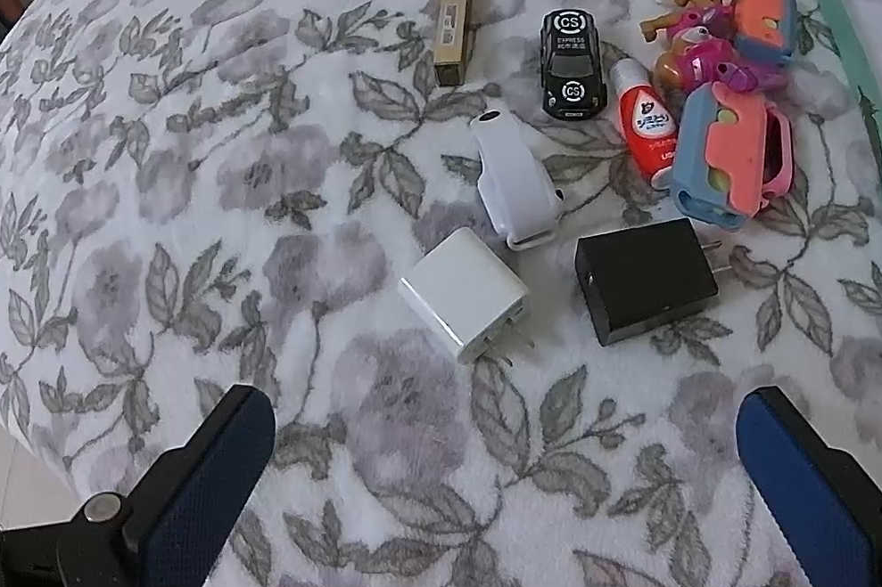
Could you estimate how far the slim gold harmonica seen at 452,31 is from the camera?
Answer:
30.6 centimeters
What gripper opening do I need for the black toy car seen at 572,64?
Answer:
3.3 centimeters
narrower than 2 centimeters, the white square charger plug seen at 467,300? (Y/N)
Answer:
N
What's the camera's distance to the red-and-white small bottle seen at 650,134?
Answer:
26.2 centimeters
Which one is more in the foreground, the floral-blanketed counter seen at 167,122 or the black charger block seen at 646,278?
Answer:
the black charger block
